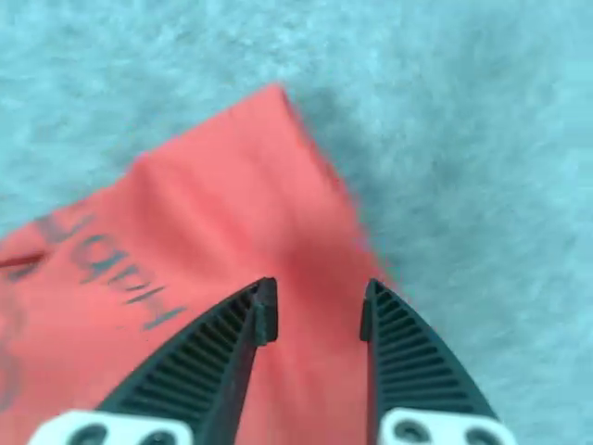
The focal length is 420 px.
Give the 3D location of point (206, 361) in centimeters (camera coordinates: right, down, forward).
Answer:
(-2.2, 3.1, 9.4)

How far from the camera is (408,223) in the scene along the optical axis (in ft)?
0.631

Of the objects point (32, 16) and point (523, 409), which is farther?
point (523, 409)

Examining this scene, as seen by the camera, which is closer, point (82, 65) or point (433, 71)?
point (82, 65)

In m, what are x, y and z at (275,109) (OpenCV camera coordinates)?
(-0.012, -0.047, 0.172)

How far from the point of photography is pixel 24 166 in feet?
0.517

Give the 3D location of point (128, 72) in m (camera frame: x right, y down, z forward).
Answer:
(-0.068, -0.058, 0.162)

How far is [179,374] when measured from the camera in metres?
0.088

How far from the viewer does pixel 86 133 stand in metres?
0.161

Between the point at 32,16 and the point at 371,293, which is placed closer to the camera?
the point at 371,293

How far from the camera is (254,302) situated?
11.8cm

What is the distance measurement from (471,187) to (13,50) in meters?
0.197

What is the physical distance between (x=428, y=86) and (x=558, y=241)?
10.3 centimetres

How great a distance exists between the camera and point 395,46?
185mm

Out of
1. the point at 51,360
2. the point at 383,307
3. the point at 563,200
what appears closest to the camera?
the point at 383,307

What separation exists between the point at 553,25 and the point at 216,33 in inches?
6.33

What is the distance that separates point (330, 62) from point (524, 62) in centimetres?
9.7

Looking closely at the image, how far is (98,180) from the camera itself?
0.163 m

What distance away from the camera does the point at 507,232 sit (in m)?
0.204

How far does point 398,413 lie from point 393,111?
14.2 centimetres

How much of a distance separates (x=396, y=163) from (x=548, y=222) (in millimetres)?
87

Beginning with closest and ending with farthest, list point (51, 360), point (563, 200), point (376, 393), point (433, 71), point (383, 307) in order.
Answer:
point (376, 393)
point (383, 307)
point (51, 360)
point (433, 71)
point (563, 200)

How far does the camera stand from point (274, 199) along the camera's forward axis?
0.567 ft
